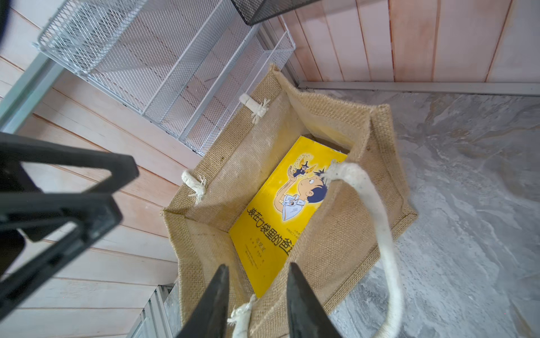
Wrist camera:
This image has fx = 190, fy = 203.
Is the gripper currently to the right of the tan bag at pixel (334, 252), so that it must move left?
No
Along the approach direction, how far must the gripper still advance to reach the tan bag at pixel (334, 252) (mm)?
That'd be 83 millimetres.
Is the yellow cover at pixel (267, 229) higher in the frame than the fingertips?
Yes.
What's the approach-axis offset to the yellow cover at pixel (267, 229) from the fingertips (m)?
0.157 metres from the fingertips.
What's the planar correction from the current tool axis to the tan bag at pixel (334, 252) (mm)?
The sideways and vertical offset from the gripper's axis to the tan bag at pixel (334, 252) is 81 millimetres right and 82 millimetres down.
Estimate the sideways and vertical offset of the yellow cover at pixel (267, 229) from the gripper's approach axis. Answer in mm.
Move the gripper 10 millimetres right and 121 millimetres down.
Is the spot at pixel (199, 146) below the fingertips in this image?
No.
